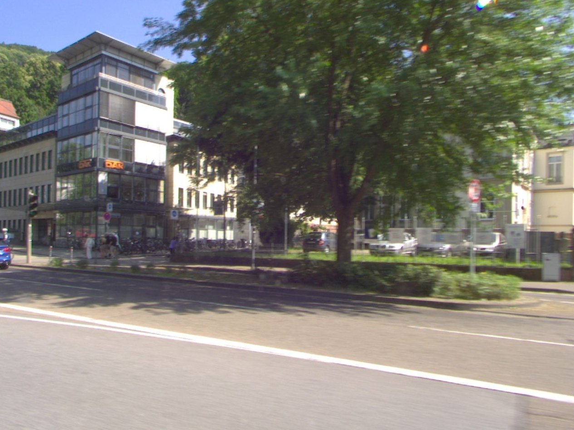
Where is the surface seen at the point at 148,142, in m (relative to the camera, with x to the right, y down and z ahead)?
(-13.03, -6.58, 41.19)

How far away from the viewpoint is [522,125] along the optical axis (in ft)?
36.6

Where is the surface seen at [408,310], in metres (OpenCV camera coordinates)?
(2.85, 2.18, 10.71)

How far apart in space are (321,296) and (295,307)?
244 cm

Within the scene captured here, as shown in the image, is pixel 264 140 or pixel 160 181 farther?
pixel 160 181

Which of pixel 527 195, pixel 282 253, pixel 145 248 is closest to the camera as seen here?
pixel 282 253

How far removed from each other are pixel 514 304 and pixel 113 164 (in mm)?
34310

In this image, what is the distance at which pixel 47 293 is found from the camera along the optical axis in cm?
1159

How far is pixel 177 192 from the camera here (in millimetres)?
44728

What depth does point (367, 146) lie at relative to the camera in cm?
1227

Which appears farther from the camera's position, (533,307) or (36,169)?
(36,169)

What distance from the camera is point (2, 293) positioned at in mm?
11630

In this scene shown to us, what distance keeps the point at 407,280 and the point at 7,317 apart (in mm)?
10067

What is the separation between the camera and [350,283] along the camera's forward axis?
13.5 metres

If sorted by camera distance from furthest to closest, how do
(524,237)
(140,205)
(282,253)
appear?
(140,205) → (282,253) → (524,237)

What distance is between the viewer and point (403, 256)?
77.8 feet

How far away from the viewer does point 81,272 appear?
18.5m

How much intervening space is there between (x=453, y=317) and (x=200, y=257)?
18.1 m

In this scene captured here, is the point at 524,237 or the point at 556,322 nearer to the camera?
the point at 556,322

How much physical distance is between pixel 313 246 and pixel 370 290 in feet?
49.0

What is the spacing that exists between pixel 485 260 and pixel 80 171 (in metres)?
32.7

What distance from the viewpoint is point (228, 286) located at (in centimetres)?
1447

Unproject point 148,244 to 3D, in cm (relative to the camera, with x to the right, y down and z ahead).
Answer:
(-1134, 231, 3551)
